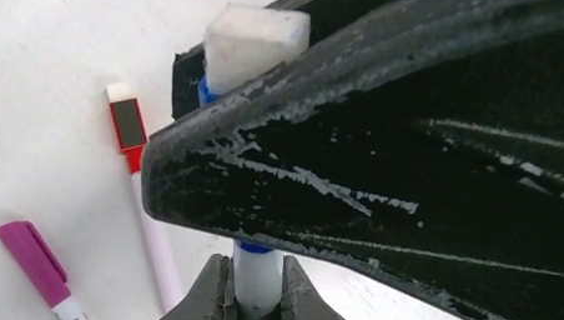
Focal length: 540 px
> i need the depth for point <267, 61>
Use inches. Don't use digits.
Three inches.
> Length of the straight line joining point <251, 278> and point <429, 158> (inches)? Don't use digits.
Two inches.
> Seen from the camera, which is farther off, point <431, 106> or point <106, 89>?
Point <106, 89>.
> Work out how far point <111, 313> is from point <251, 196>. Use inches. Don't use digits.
Eight inches.
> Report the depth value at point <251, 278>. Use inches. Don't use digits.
Four inches.
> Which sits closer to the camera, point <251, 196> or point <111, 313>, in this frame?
Point <251, 196>.
